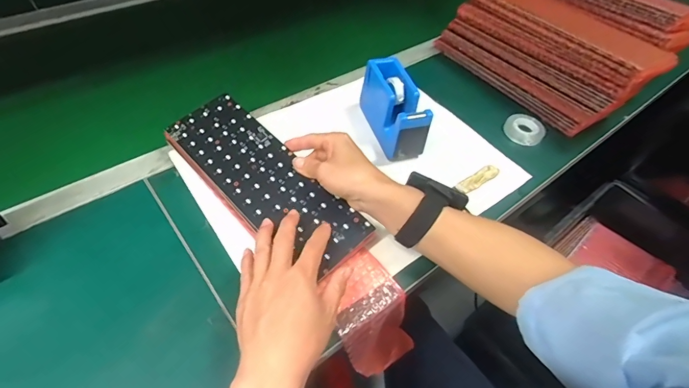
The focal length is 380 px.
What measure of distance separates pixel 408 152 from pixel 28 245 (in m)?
0.446

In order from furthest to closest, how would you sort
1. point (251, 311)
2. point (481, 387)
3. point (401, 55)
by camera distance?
point (401, 55), point (481, 387), point (251, 311)

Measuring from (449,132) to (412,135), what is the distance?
0.485ft

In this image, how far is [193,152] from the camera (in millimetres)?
463

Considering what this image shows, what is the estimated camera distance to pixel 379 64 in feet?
1.744

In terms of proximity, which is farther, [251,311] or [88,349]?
[88,349]

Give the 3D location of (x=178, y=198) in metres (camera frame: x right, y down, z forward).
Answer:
(-0.196, 0.005, 0.455)

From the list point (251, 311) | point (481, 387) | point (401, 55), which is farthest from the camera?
point (401, 55)

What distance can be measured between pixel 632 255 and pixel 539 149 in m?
0.510

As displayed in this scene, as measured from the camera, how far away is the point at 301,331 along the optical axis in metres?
0.299

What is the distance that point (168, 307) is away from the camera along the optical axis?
44.3 centimetres

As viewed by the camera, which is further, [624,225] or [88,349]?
[624,225]

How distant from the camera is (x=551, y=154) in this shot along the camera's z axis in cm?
55.8

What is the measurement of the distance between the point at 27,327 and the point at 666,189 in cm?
149.4

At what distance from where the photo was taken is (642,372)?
237 millimetres

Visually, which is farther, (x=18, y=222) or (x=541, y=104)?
(x=541, y=104)

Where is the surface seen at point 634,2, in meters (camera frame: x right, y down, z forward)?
(0.425, -0.280, 0.564)

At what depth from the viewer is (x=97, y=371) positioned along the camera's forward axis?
1.273ft

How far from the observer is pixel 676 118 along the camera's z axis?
1122 millimetres

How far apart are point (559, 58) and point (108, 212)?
635 millimetres

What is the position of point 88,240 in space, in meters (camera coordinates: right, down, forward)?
(-0.290, 0.052, 0.435)

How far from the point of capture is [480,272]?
0.376 metres

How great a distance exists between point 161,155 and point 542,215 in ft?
4.445
